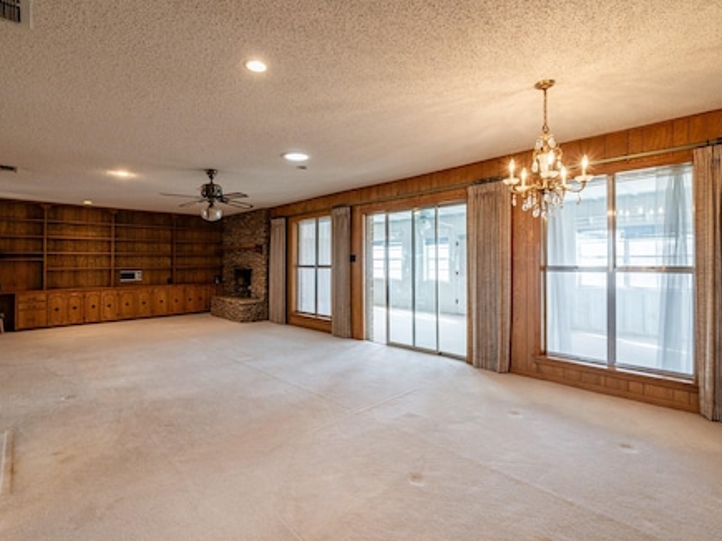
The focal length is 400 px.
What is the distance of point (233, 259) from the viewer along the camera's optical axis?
11.0 metres

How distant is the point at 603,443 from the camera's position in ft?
10.1

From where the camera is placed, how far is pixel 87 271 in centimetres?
954

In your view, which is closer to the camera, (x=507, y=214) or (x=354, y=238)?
(x=507, y=214)

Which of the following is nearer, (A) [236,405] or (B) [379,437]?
(B) [379,437]

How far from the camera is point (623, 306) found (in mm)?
4186

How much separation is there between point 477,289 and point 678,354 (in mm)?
2153

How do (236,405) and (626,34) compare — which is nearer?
(626,34)

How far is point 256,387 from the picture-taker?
448 centimetres

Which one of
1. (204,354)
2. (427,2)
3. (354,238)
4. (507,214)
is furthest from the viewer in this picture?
(354,238)

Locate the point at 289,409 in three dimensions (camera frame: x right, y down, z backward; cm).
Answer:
(-68, 133, -380)

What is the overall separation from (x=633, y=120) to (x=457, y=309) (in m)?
3.33

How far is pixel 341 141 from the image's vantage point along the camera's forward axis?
435 centimetres

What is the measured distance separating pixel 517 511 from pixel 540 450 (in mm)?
862

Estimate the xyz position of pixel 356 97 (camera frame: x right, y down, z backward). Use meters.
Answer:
(-0.04, -1.39, -3.16)

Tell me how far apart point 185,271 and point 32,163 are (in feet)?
19.7

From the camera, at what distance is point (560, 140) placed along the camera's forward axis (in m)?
4.47

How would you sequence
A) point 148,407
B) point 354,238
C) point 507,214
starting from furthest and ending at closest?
point 354,238 > point 507,214 > point 148,407

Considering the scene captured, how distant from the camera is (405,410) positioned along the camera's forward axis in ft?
12.4

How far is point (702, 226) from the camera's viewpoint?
361 centimetres

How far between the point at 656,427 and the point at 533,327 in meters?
1.61

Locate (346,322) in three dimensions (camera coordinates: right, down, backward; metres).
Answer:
(-0.28, 0.97, -7.38)

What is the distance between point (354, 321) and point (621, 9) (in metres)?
5.94
